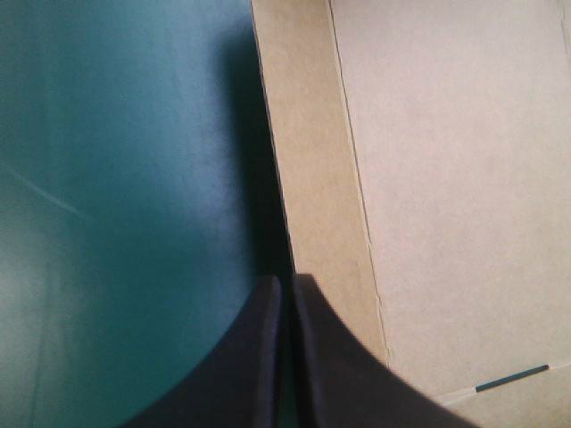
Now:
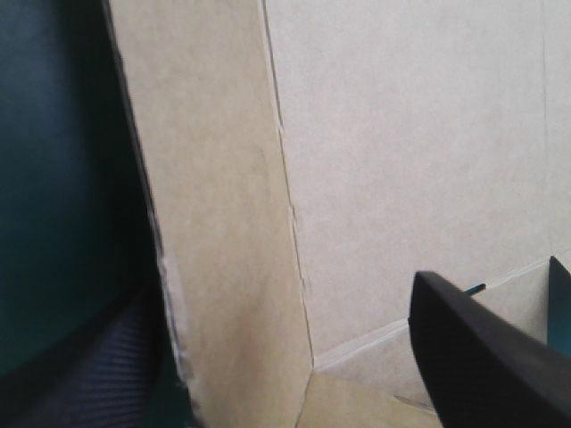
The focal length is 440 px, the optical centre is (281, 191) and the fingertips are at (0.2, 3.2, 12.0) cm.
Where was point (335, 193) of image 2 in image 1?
[410, 287]
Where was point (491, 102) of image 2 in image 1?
[540, 219]
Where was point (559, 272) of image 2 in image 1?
out of view
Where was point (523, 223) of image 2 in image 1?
out of view
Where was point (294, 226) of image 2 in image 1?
[381, 310]
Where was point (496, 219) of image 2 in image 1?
[555, 311]
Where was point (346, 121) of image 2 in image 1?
[417, 238]
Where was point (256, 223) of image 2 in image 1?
[351, 308]
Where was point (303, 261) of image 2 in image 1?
[388, 336]
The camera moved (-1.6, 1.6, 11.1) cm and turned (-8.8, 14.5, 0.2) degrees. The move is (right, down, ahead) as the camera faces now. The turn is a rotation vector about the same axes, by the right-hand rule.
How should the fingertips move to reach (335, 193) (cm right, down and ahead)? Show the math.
Same point in image 1: (410, 287)
Lens distortion: small
With the camera's turn undone = (410, 287) rotated by (8.8, -14.5, -0.2) degrees = (294, 215)
Shift in x = 294 - 335 = -41 px
Pixels from centre = 294 - 281 = 13 px
Depth = (focal length * move right - pixels from centre * move ahead) / shift = (440 * (-1.6) - 13 * 11.1) / (-41) = (-704 - 144.3) / (-41) = -848.3 / (-41) = 20.7 cm
Right of the camera = (x - centre x) * depth / focal length = (335 - 281) * 20.7 / 440 = 2.5 cm
Down from the camera = (y - centre y) * depth / focal length = (193 - 191) * 20.7 / 440 = 0.1 cm
Offset = (right, down, depth) - fingertips = (2.5, 0.1, 20.7) - (0.2, 3.2, 12.0) = (2.3, -3.1, 8.7) cm
Between the fingers? no
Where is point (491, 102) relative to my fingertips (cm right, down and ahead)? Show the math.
Same point in image 1: (540, 219)
Lens distortion: small
With the camera's turn undone = (540, 219) rotated by (8.8, -14.5, -0.2) degrees = (407, 151)
Shift in x = 407 - 491 = -84 px
Pixels from centre = 407 - 281 = 126 px
Depth = (focal length * move right - pixels from centre * move ahead) / shift = (440 * (-1.6) - 126 * 11.1) / (-84) = (-704 - 1398.6) / (-84) = -2102.6 / (-84) = 25.0 cm
Right of the camera ≈ 11.7 cm
Down from the camera ≈ -5.0 cm
Offset = (right, down, depth) - fingertips = (11.7, -5.0, 25.0) - (0.2, 3.2, 12.0) = (11.5, -8.2, 13.0) cm
Between the fingers? no
